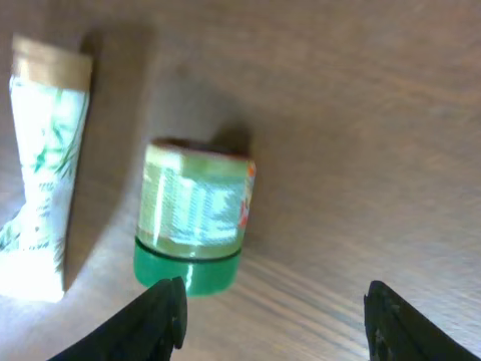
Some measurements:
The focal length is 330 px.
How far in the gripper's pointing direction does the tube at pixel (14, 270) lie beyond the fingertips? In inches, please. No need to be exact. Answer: Something like 5 in.
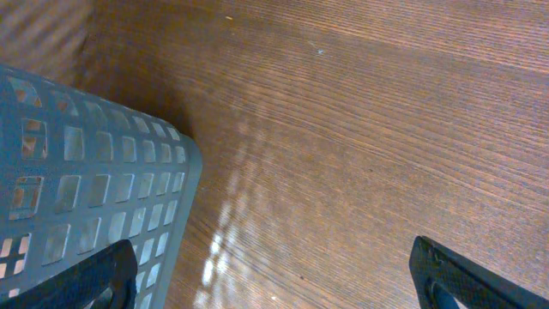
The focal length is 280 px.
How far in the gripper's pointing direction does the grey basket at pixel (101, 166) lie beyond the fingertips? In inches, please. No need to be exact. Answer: Something like 4 in.
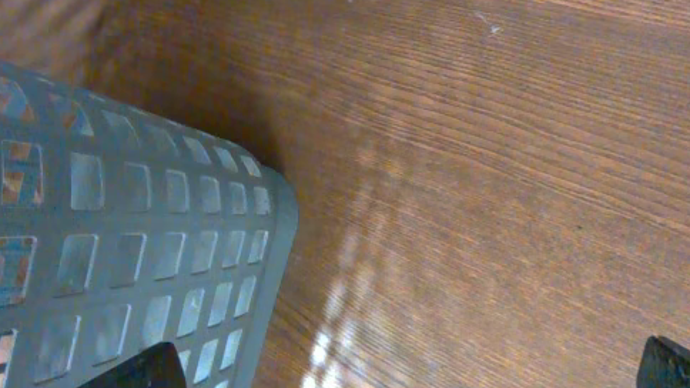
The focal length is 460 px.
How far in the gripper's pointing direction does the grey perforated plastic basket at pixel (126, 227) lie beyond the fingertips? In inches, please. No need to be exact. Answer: Something like 4 in.
